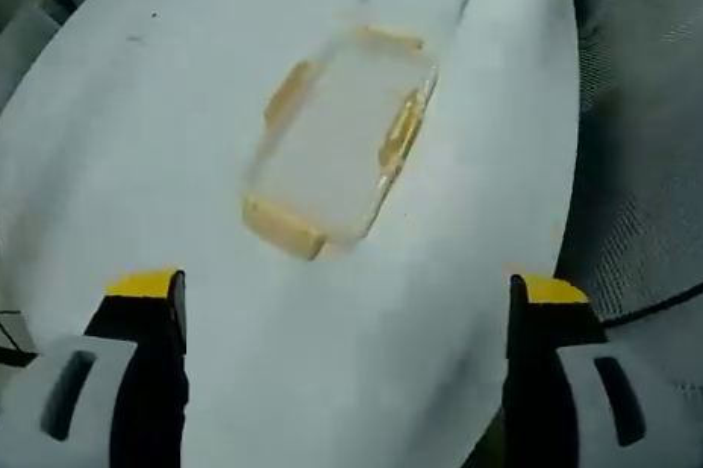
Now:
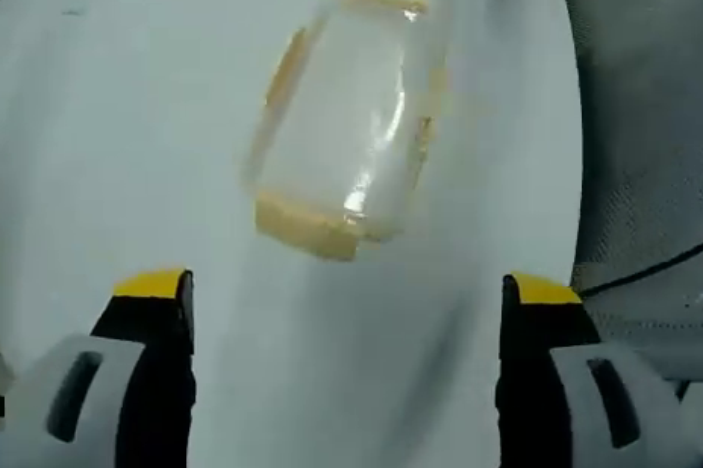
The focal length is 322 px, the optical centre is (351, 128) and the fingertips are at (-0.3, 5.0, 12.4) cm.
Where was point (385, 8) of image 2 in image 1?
[389, 45]
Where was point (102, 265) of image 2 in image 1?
[124, 249]
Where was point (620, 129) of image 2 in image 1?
[628, 153]
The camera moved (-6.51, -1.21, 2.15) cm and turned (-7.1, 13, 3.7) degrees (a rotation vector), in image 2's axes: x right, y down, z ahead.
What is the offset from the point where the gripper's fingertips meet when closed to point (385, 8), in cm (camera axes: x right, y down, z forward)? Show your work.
Match in image 1: (389, 45)
Lens distortion: small
Without the rotation = (389, 45) rotated by (7.1, -13, -3.7) degrees = (309, 1)
Disparity in x = 309 − 385 = -76 px
Pixels from centre = 309 − 351 = -42 px
Depth = (focal length × move right − pixels from centre × move ahead) ÷ disparity = (322 × (-6.51) − (-42) × 2.15) ÷ (-76) = (-2096.22 − (-90.3)) ÷ (-76) = -2005.92 ÷ (-76) = 26.4 cm
Right of the camera ≈ 2.9 cm
Down from the camera ≈ -10.4 cm
Offset = (right, down, depth) − fingertips = (2.9, -10.4, 26.4) − (-0.3, 5.0, 12.4) = (3.2, -15.4, 14.0) cm
Between the fingers? no
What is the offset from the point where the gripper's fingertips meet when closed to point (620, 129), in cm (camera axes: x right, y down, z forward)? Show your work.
Match in image 1: (628, 153)
Lens distortion: too large to triangulate
Depth by eye ≈ 20.0 cm
Right of the camera ≈ 22.7 cm
Down from the camera ≈ 0.1 cm
Offset = (right, down, depth) − fingertips = (22.7, 0.1, 20.0) − (-0.3, 5.0, 12.4) = (23.0, -4.9, 7.6) cm
Between the fingers? no
